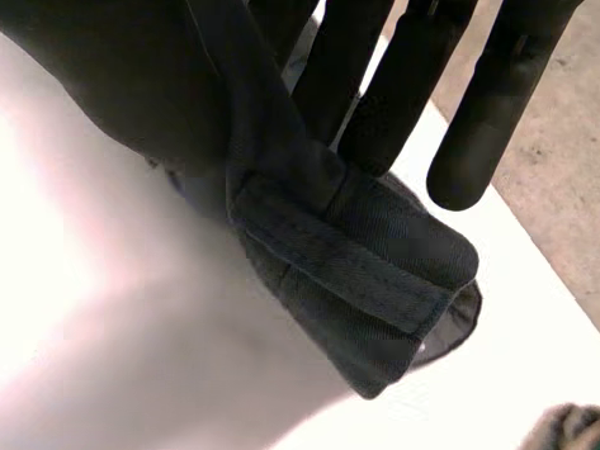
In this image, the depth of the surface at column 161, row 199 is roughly 34.1 cm.
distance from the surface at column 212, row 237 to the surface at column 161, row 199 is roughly 4.3 cm
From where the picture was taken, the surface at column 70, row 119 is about 33.0 cm away.
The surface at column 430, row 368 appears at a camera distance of 41.5 cm.
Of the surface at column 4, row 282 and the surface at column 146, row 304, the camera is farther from the surface at column 146, row 304.
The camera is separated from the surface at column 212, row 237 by 35.0 cm.
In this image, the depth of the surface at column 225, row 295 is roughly 33.2 cm.
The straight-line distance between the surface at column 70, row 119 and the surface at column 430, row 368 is 33.2 cm.
